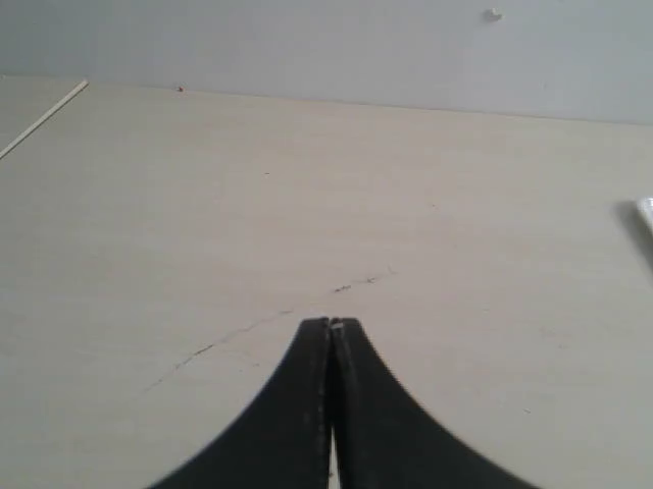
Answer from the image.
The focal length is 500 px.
farther from camera: the tray located at x=645, y=213 than pixel x=603, y=35?
Nope
is pixel x=621, y=335 further away than 0.7 metres from cam
Nope
Identify the one closer to the camera: pixel x=566, y=68 or pixel x=139, y=179.
Pixel x=139, y=179
What depth does the camera see pixel x=461, y=328 at? Round it.
0.36 metres
What's the z-distance of pixel x=147, y=385 from the camera? Round it.
0.32 metres
Report the depth value at pixel x=253, y=107. Round it.
0.65 metres
